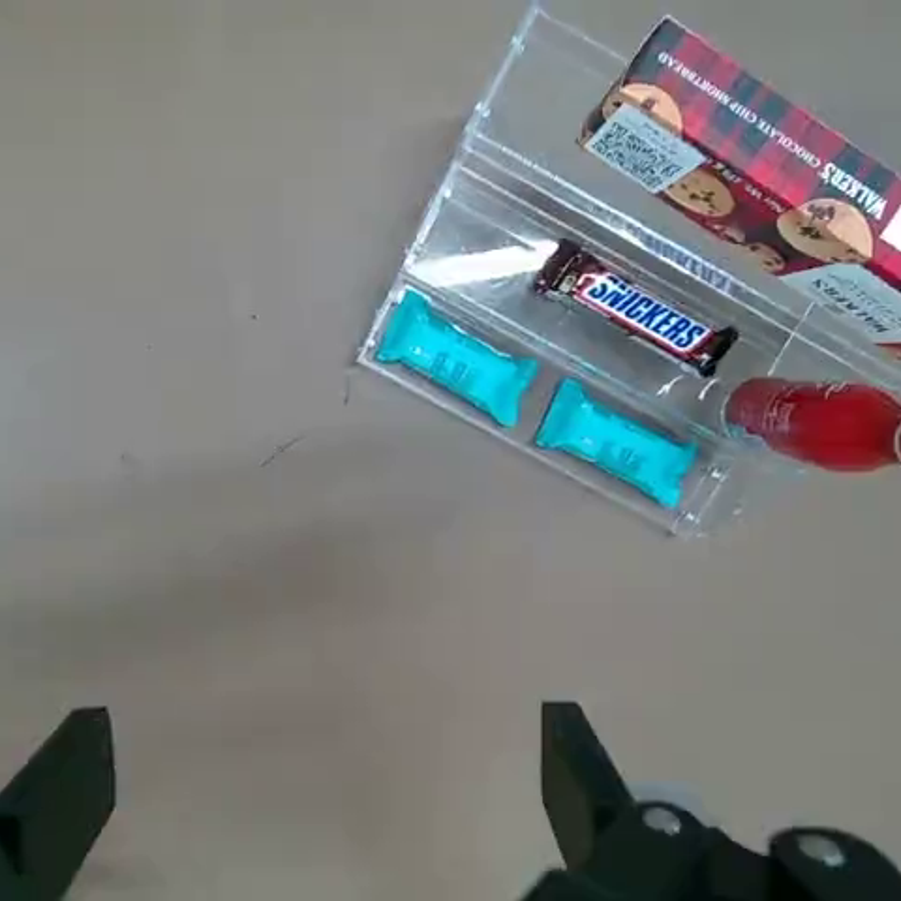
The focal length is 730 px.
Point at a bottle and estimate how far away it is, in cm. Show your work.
Pixel: (832, 427)
Endpoints: (845, 469), (852, 385)
Span in pixels = √((852 − 845)² + (469 − 385)²) = 84 px
Real span ≈ 4.7 cm
Depth = focal length × real span / span in pixels = 730 × 4.7 / 84 = 40.8 cm
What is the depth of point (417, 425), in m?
0.599
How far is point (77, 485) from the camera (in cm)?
61.2
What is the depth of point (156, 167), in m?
0.573
